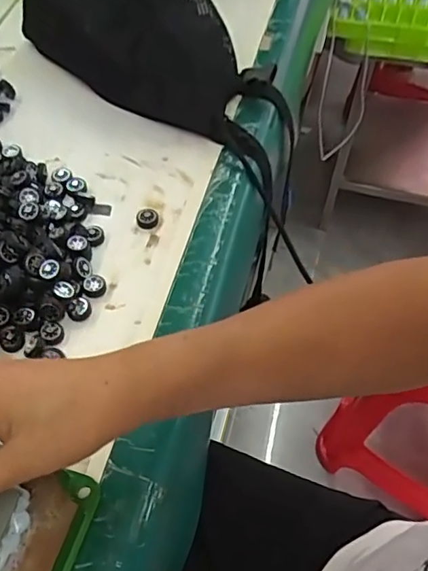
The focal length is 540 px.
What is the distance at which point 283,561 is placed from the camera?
21.74 inches

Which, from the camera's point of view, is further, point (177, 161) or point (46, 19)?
point (46, 19)

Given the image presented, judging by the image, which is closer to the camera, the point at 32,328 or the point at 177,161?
the point at 32,328

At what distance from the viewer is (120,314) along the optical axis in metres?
0.448

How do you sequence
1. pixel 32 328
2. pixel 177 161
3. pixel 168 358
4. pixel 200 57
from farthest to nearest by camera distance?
pixel 200 57, pixel 177 161, pixel 32 328, pixel 168 358

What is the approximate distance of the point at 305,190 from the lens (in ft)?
5.557

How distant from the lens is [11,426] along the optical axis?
0.260 meters

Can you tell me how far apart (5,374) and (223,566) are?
0.411 metres

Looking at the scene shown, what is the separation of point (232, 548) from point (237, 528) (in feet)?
0.075

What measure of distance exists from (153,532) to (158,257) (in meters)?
0.238

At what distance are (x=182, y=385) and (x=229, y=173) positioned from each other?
12.56 inches

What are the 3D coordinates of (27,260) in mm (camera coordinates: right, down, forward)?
(-152, -18, 440)

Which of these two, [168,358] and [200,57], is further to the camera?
[200,57]

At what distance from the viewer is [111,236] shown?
50.6cm

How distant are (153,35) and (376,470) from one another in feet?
2.834

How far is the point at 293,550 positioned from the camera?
55.3cm

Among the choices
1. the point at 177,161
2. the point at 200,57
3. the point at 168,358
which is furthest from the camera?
the point at 200,57

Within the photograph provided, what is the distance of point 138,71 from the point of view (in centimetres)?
60.2

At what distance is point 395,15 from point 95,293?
110.2 cm

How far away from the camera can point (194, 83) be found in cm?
60.0

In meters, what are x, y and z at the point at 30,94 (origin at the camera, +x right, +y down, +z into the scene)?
(-0.203, -0.200, 0.631)

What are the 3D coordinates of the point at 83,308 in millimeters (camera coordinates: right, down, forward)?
(-108, 21, 443)

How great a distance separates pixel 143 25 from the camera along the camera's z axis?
0.607 meters
